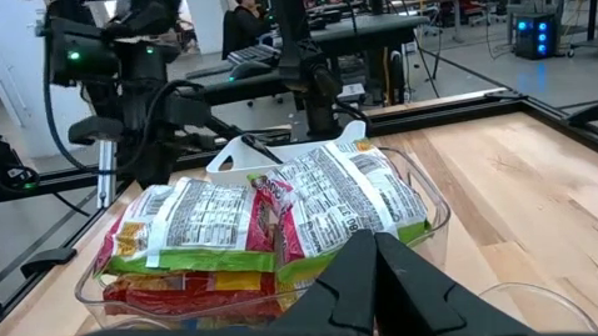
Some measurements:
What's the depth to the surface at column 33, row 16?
363.6 centimeters
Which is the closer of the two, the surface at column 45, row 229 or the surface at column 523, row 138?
The surface at column 523, row 138
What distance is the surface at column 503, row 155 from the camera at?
56.5 centimeters
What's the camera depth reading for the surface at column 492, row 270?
35.6 centimeters
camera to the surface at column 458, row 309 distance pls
6.1 centimeters
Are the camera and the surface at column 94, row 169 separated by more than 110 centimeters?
No
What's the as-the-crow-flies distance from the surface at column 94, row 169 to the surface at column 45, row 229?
248.4 centimeters
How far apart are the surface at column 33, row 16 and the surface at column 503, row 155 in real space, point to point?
415.2 centimeters
